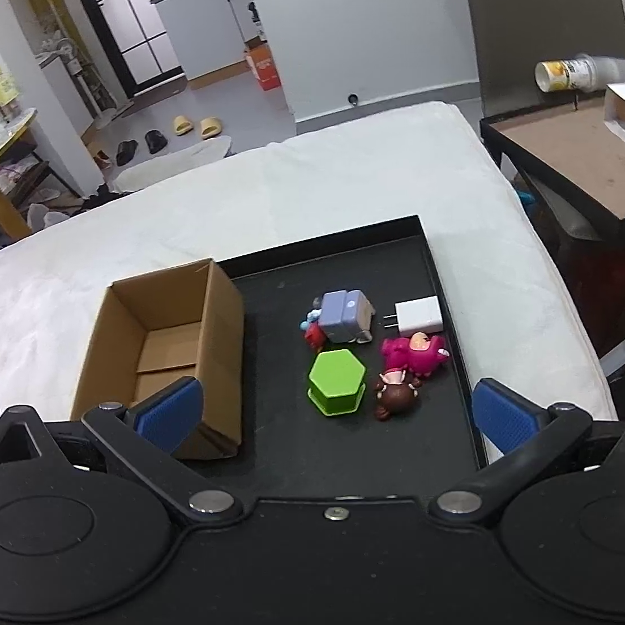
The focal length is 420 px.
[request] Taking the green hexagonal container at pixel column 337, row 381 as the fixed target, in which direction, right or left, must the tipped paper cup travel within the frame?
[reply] left
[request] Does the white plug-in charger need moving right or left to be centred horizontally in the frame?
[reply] left
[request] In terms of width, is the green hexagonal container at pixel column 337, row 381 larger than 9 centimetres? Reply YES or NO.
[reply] NO
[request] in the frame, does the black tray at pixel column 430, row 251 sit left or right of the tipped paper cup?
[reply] left
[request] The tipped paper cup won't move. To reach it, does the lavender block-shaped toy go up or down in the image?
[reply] up
